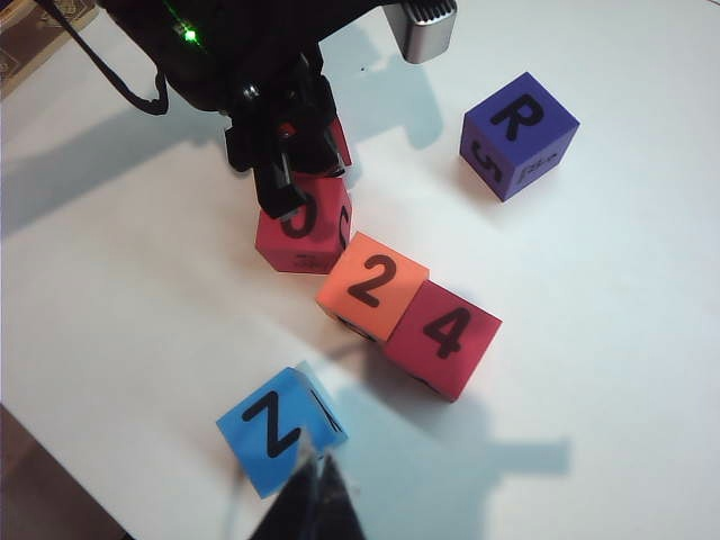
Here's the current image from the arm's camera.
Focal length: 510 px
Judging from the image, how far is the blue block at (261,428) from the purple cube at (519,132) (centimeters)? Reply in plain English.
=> From the blue block at (261,428) to the purple cube at (519,132) it is 23.4 centimeters.
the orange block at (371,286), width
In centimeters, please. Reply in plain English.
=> For the orange block at (371,286), the width is 5.0 centimeters.
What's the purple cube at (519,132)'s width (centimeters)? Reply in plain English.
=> The purple cube at (519,132) is approximately 6.7 centimeters in width.
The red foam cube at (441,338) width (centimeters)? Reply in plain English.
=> The true width of the red foam cube at (441,338) is 4.8 centimeters.
